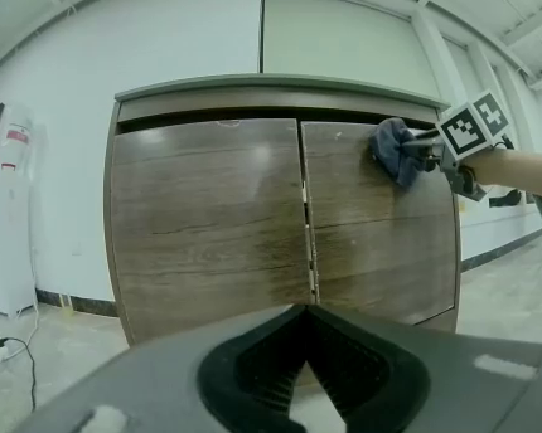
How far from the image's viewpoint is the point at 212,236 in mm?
317

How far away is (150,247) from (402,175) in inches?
19.07

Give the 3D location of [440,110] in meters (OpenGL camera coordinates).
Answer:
(0.421, 0.275, -0.329)

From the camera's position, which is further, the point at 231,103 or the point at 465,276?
the point at 465,276

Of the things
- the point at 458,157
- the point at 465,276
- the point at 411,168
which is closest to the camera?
the point at 458,157

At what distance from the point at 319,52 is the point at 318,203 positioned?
53.55 inches

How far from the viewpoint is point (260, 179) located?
1.051ft

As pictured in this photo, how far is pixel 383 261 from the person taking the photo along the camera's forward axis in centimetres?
32.1

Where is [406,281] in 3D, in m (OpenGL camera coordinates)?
(0.274, -0.137, -0.321)

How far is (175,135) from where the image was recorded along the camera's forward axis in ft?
1.034

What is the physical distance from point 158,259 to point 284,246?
0.725ft

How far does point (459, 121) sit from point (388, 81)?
1392 mm

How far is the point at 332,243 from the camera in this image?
320mm

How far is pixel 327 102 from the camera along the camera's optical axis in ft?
1.048

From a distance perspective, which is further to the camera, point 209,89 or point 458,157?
point 209,89

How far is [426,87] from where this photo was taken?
42.04 inches

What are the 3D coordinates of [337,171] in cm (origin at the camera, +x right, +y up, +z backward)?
(11.8, 8.1, -32.2)

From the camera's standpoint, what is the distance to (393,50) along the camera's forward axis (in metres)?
1.060

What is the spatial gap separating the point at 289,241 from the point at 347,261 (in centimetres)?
11.3

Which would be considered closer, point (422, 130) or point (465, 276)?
point (422, 130)

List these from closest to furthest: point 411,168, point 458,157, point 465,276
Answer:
point 458,157, point 411,168, point 465,276

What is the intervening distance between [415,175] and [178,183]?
453 millimetres

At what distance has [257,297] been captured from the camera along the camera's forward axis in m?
0.317
